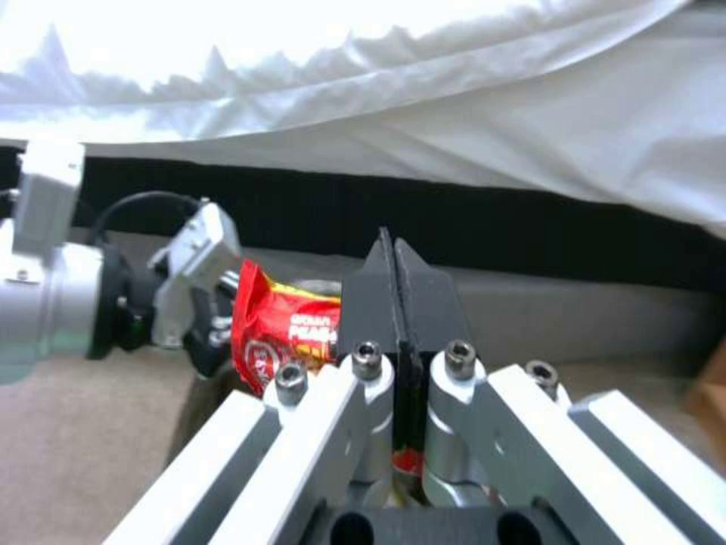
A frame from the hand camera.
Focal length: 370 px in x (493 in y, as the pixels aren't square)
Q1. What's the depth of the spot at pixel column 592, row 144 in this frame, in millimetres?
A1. ~468 mm

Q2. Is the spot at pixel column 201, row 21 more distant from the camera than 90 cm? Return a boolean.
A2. false

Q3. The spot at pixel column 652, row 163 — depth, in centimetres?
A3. ~47.8 cm

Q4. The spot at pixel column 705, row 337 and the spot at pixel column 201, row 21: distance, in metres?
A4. ~0.925 m

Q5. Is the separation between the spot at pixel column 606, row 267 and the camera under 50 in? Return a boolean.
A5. true

